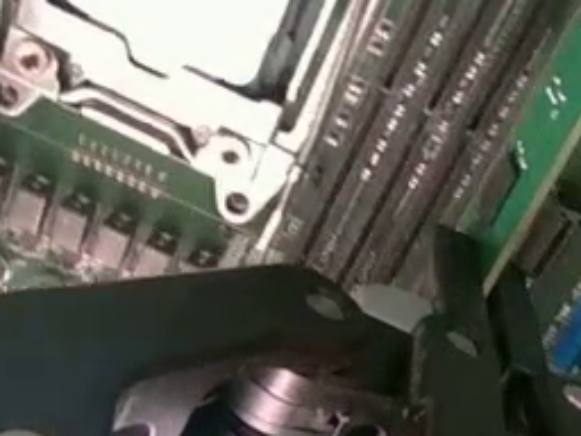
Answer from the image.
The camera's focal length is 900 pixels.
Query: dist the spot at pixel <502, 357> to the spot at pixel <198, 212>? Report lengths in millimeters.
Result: 102 mm
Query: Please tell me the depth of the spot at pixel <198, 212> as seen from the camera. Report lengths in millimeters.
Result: 218 mm
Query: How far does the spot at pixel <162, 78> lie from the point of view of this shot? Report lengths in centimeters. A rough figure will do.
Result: 20 cm
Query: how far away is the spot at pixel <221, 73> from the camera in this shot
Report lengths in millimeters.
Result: 197 mm
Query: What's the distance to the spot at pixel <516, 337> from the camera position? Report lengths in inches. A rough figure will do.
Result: 5 in
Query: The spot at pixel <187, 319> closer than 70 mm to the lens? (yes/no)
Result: No
